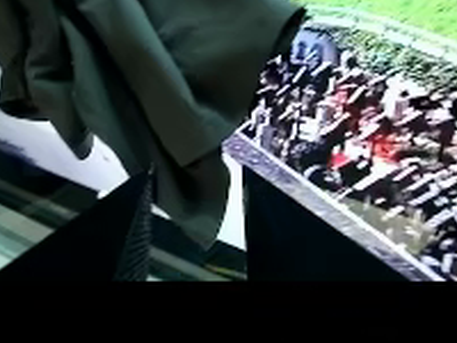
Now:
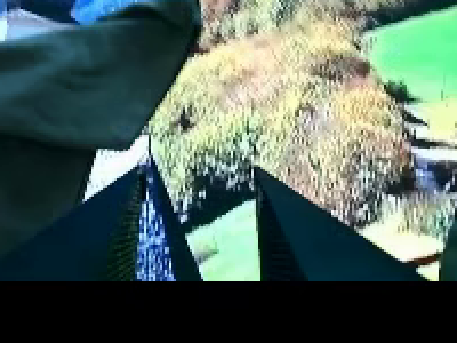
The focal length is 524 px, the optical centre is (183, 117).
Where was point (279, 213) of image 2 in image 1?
on the gripper
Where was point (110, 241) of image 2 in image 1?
on the gripper
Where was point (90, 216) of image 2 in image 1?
on the gripper
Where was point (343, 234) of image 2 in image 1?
on the gripper
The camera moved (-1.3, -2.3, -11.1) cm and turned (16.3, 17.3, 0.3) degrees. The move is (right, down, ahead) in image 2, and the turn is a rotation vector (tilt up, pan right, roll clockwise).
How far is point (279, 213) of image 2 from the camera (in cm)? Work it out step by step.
In image 1: it moves with the camera, so can't triangulate
Depth: about 13.1 cm
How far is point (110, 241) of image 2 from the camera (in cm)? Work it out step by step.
In image 1: it moves with the camera, so can't triangulate
Depth: about 12.6 cm
